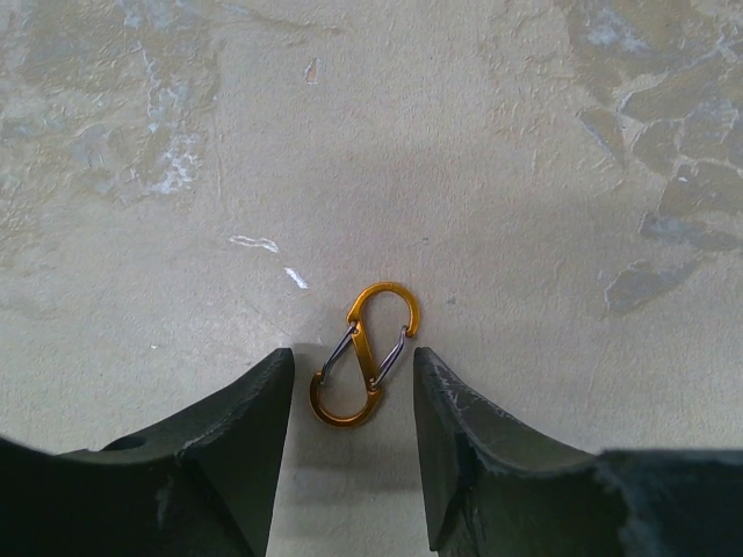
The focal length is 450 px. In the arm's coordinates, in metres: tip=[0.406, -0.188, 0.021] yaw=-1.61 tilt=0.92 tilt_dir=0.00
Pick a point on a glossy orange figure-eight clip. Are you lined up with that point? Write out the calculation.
Glossy orange figure-eight clip: at (374, 334)
Where the gripper would land if lowered vertically: (353, 357)
Error right in the picture ≈ 0.008 m
Error up in the picture ≈ 0.007 m
Picture right, in the arm's axes = (cos(yaw), sin(yaw)) = (cos(-1.61), sin(-1.61)) = (-0.039, -0.999)
Picture up, in the arm's axes = (-sin(yaw), cos(yaw)) = (0.999, -0.039)
Move = error right × picture right + error up × picture up = 0.008 × (-0.039, -0.999) + 0.007 × (0.999, -0.039) = (0.007, -0.008) m
New position = tip + move = (0.406, -0.188) + (0.007, -0.008) = (0.413, -0.196) m
Length of the move = √(0.007² + (-0.008)²) = 0.011 m
Lined up (within 0.02 m)? 0.011 < 0.02, so yes
